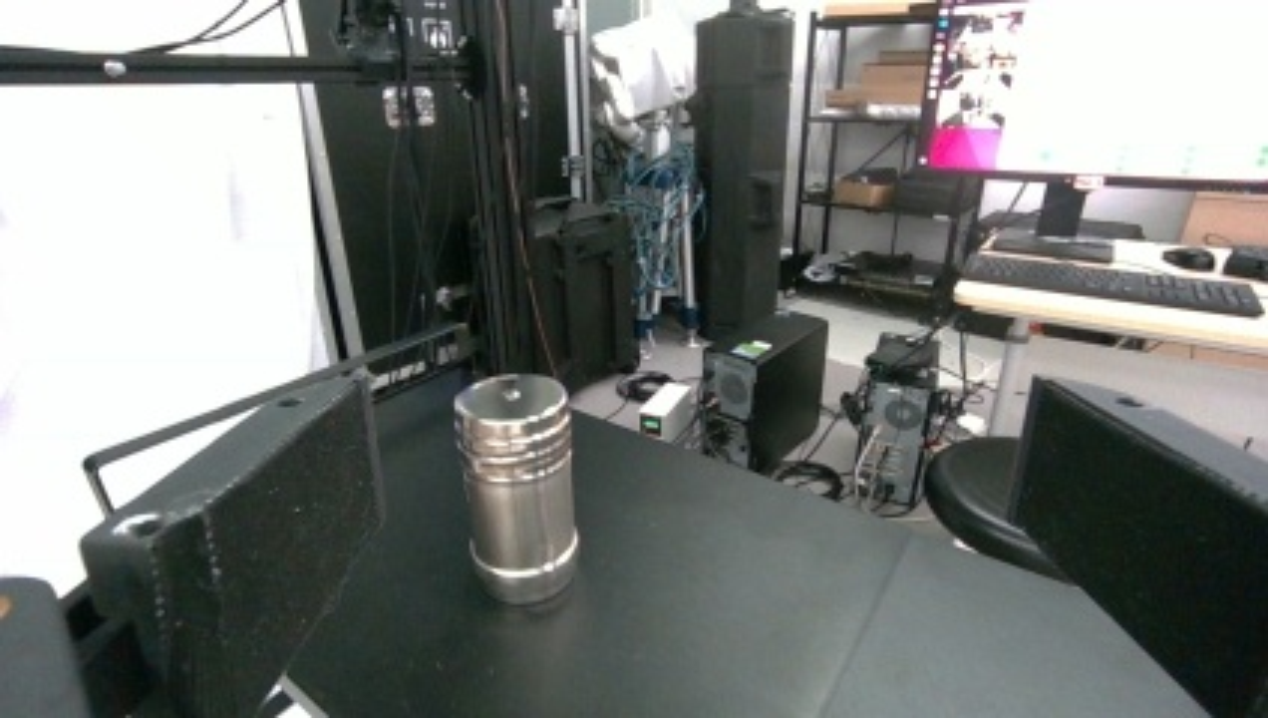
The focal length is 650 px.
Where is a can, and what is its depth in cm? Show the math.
Location: (515, 486)
Edges: (509, 374), (525, 604)
Size in the image = √((525 - 509)² + (604 - 374)²) = 231 px
True size ≈ 8.7 cm
Depth = focal length × true size / size in the image = 650 × 8.7 / 231 = 24.5 cm
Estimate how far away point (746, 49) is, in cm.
217.5
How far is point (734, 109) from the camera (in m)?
2.255
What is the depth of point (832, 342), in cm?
258.2
